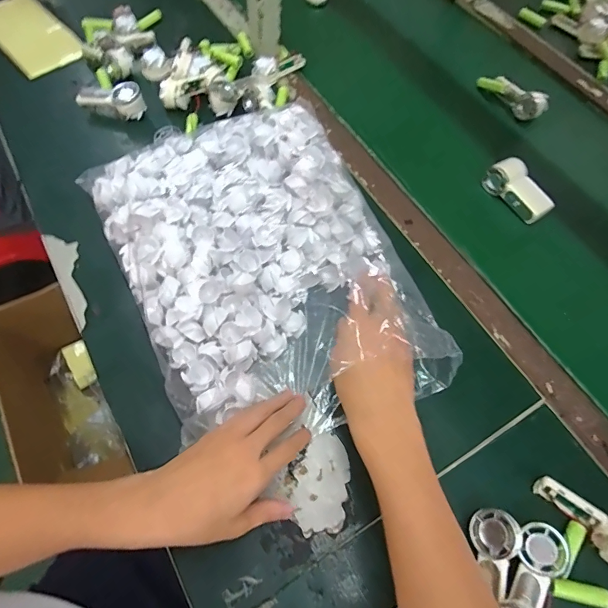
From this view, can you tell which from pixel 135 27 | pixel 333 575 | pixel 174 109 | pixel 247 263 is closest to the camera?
pixel 333 575

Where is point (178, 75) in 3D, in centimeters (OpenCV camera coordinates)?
(-17.4, -31.5, 57.7)

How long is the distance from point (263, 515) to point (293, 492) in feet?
0.133

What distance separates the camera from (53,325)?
0.883m

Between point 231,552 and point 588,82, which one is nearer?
point 231,552

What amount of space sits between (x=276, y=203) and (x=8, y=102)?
513 millimetres

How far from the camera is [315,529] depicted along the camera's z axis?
385 mm

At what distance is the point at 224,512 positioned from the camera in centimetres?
33.2

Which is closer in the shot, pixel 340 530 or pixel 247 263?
pixel 340 530

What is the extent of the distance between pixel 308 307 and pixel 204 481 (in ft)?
0.722

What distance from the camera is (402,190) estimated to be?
1.905ft

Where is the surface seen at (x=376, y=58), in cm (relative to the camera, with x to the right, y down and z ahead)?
(12.7, -42.7, 72.5)

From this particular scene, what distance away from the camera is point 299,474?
40.7cm

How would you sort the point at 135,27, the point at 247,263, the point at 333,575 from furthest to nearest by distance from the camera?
1. the point at 135,27
2. the point at 247,263
3. the point at 333,575

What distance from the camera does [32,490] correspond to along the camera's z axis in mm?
333

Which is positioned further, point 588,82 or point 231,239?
point 588,82

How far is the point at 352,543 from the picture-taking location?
1.255ft

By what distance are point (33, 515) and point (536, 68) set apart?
914mm

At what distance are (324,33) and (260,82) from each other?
0.262m

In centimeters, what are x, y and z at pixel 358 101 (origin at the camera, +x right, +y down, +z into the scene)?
(9.7, -36.1, 74.2)

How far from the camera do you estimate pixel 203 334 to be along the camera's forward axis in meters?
0.441

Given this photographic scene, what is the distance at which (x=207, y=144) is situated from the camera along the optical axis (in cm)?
48.2

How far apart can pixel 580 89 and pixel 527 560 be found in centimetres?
70.3
